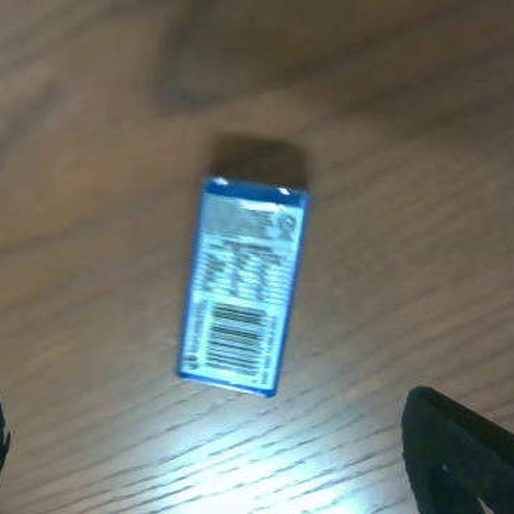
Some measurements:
How much should the end effector move right or left, up or down, and forward or back to get to the small blue packet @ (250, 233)?
1.8 cm to the right, 1.0 cm up, 8.0 cm forward
